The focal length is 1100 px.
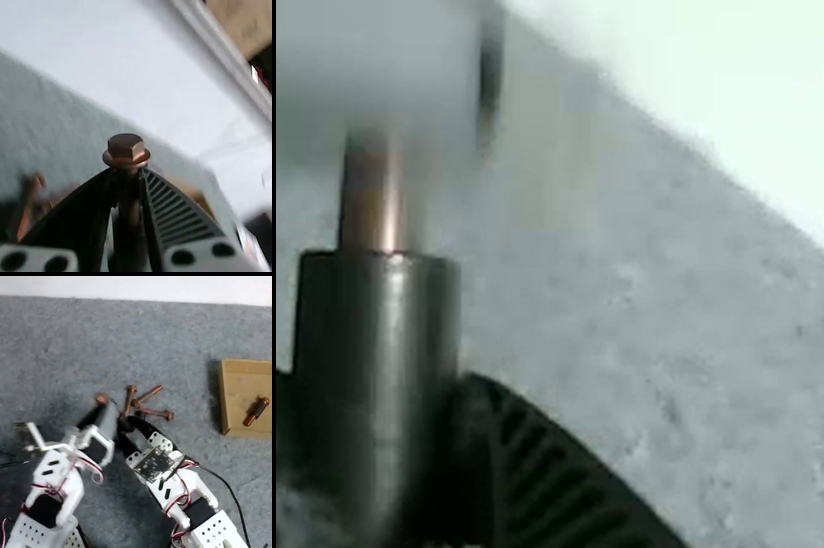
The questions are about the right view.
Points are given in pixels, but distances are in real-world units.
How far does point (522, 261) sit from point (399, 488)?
256 mm

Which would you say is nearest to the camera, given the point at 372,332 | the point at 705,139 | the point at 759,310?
the point at 372,332

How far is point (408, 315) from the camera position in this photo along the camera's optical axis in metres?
0.118

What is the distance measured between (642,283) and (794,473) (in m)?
0.083

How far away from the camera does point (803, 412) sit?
15.21 inches

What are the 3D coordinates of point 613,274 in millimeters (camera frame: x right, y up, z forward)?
(22, 0, 393)

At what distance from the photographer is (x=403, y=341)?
0.118 meters

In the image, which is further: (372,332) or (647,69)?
(647,69)

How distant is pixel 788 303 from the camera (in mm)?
440

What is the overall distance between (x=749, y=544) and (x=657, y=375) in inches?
2.40

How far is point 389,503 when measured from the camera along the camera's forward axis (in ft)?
0.382

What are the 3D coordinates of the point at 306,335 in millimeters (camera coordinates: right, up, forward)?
(-27, -7, 120)

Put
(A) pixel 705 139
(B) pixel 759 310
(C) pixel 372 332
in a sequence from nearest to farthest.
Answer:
(C) pixel 372 332
(B) pixel 759 310
(A) pixel 705 139

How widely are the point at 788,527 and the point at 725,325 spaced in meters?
0.089

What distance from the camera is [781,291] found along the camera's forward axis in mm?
446

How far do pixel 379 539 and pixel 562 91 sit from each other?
0.389 m

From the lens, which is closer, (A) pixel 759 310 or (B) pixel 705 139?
(A) pixel 759 310

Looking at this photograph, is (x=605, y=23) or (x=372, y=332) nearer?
(x=372, y=332)

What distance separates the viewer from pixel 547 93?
479mm

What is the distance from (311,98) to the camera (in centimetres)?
8.1

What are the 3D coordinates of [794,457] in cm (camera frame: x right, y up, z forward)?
(7.6, -5.7, 36.5)

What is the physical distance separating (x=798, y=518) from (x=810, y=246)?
0.173 m

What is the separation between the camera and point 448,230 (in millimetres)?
364
